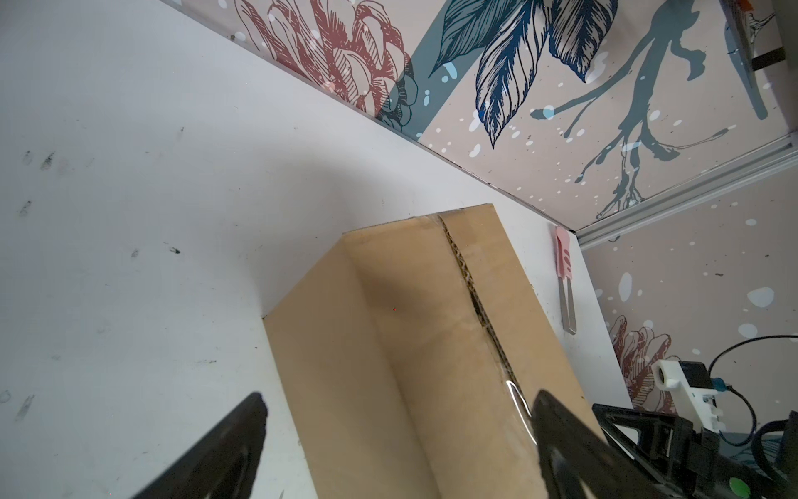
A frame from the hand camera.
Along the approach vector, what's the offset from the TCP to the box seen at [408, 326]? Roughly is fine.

4 centimetres

